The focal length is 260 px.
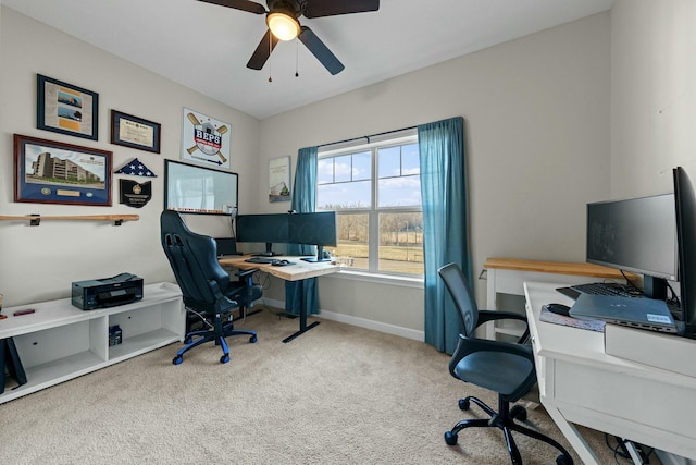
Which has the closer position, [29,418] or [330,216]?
[29,418]

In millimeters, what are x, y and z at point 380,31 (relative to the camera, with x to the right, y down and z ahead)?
(260, -1630, 2145)

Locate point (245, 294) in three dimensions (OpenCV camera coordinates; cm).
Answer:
(-96, 58, 246)

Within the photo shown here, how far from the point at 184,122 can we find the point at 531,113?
11.5ft

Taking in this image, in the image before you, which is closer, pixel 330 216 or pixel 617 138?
pixel 617 138

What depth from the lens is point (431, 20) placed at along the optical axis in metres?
2.03

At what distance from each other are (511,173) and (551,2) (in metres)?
1.18

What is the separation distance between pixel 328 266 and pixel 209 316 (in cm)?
143

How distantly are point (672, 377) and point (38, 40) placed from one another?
4.01 m

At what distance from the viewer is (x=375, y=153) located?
301 centimetres

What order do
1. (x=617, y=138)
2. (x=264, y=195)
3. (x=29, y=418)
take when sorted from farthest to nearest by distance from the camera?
(x=264, y=195), (x=617, y=138), (x=29, y=418)

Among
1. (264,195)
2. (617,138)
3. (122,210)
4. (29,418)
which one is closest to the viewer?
(29,418)

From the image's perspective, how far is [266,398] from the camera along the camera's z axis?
5.79 ft

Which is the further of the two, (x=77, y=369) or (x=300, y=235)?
(x=300, y=235)

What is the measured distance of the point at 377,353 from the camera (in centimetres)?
239

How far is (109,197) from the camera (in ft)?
8.05

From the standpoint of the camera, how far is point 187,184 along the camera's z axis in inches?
121

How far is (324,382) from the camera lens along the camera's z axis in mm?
1944

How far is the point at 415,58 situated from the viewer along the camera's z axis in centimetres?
249

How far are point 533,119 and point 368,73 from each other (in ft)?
5.23

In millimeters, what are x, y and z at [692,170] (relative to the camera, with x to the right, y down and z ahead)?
(1471, -265, 1131)

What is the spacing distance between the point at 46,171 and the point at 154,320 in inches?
62.1

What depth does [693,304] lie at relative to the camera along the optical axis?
0.73 metres
